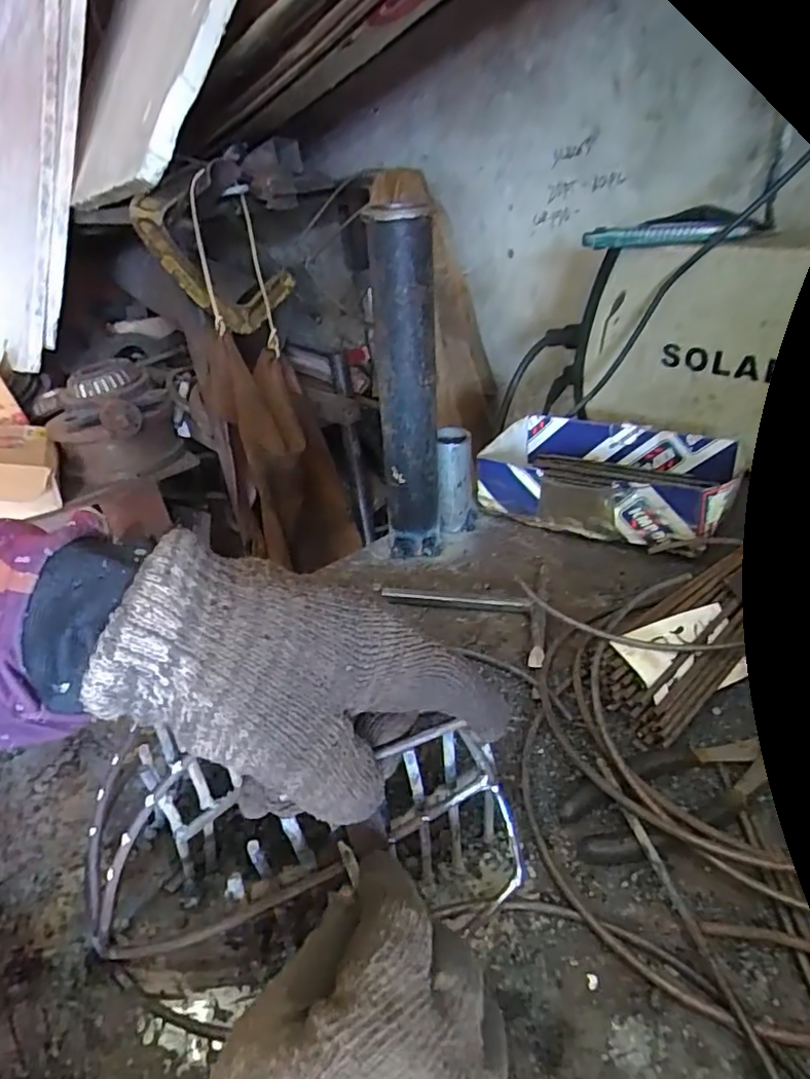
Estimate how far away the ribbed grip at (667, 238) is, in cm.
63.9
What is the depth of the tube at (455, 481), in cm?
61.6
